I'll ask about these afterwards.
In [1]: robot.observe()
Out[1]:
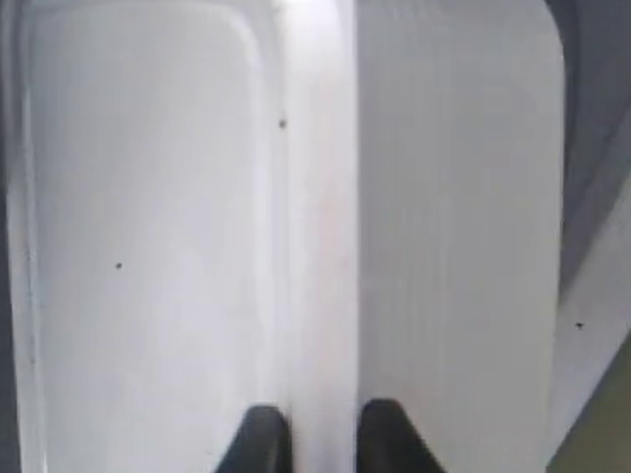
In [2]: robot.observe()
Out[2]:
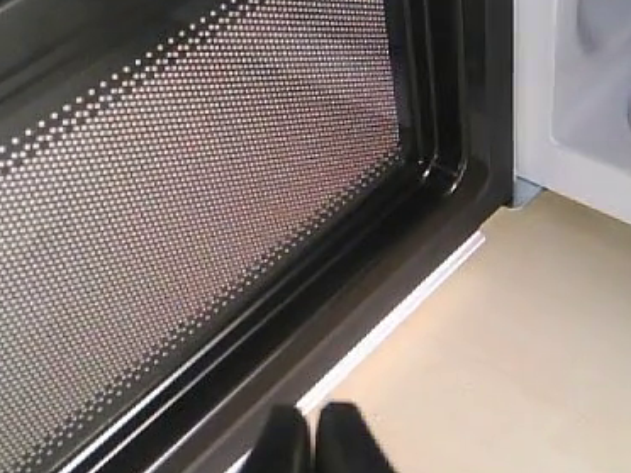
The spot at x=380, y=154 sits three hundred fifty-seven millimetres from the camera.
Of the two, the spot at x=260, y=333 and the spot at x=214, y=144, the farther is the spot at x=260, y=333.
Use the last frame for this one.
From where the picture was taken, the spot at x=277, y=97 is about three hundred millimetres away.
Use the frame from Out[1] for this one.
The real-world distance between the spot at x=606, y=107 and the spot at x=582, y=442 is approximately one hundred forty-one millimetres.
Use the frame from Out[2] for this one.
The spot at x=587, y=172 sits three hundred ninety-three millimetres from the camera.
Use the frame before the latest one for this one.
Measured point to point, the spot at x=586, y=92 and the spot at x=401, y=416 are one hundred sixty-seven millimetres apart.
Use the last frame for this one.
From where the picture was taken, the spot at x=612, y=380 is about three hundred sixty-five millimetres away.
